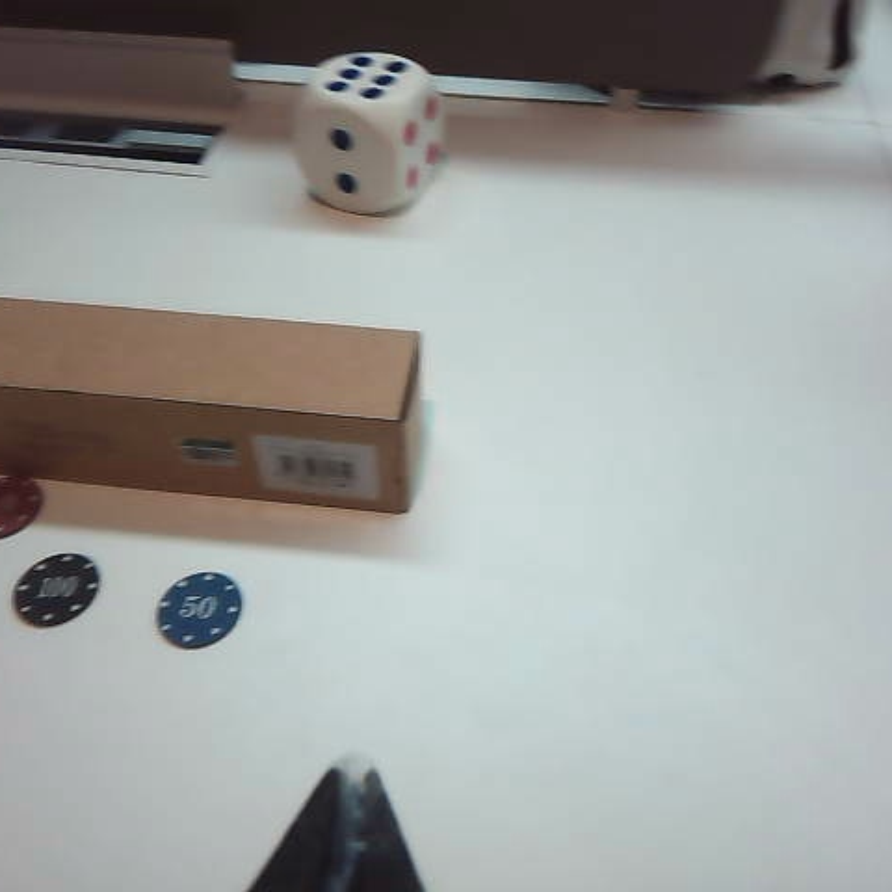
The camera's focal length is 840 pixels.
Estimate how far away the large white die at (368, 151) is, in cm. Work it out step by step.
True size ~ 10.9 cm
Endpoints: (368, 52), (368, 212)
Size in the image = 212 - 52 = 160 px
Depth = focal length * true size / size in the image = 840 * 10.9 / 160 = 57.2 cm
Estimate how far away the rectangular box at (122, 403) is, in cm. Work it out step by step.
True size ~ 8.9 cm
Endpoints: (116, 484), (131, 310)
Size in the image = sqrt((131 - 116)**2 + (484 - 310)**2) = 175 px
Depth = focal length * true size / size in the image = 840 * 8.9 / 175 = 42.7 cm
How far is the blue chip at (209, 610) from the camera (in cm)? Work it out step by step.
True size ~ 3.8 cm
Endpoints: (158, 610), (240, 610)
Size in the image = 240 - 158 = 82 px
Depth = focal length * true size / size in the image = 840 * 3.8 / 82 = 38.9 cm
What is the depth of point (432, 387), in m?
0.490
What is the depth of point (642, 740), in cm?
35.0
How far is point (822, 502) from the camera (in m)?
0.431
